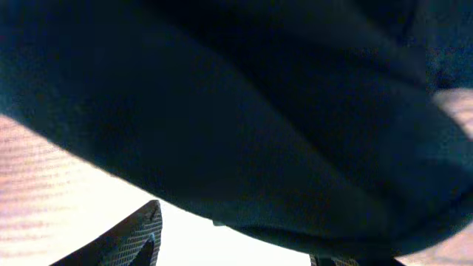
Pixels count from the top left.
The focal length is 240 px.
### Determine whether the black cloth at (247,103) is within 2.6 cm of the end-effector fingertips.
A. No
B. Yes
A

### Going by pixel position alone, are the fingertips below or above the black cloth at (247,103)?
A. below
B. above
A

